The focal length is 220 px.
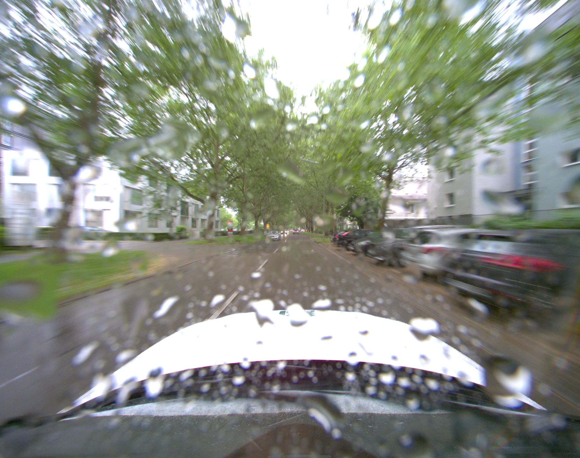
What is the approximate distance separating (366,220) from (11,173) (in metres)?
50.8

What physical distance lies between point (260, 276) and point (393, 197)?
120 feet

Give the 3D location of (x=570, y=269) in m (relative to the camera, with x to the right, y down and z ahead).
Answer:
(4.01, 0.60, 3.15)

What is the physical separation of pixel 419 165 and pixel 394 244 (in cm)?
299

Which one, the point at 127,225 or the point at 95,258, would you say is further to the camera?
the point at 127,225

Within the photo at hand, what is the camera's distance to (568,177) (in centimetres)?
1431

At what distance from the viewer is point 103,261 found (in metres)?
8.91

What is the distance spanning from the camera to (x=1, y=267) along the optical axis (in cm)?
734

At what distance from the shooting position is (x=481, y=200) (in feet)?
65.7

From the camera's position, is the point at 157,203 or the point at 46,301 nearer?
the point at 46,301

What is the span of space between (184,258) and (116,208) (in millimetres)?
25732

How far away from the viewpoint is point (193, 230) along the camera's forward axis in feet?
159

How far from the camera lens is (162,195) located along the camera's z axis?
2855 centimetres

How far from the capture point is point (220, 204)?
52065 millimetres

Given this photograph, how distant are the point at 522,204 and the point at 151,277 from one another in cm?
2803

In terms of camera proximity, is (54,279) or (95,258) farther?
(95,258)

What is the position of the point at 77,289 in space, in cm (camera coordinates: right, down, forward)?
(-578, 162, 580)

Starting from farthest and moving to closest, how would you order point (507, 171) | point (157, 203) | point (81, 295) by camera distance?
point (157, 203) > point (507, 171) > point (81, 295)

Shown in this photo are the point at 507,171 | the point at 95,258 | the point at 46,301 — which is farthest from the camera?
the point at 507,171

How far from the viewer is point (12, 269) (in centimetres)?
702

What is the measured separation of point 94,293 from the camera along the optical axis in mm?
5677

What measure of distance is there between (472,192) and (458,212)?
245cm

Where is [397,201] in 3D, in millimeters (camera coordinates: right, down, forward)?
(18079, -4512, 38094)
